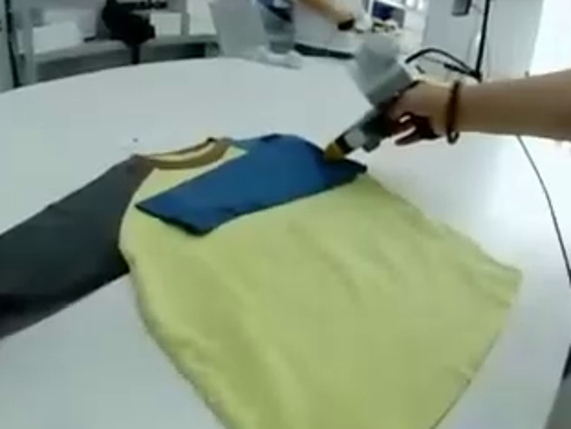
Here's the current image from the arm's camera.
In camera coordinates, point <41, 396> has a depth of 7 inches.
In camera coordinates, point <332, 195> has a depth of 18 inches.
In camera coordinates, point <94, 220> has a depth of 13 inches.
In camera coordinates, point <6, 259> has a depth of 11 inches.
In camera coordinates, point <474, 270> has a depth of 15 inches.
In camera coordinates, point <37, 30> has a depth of 60 inches.
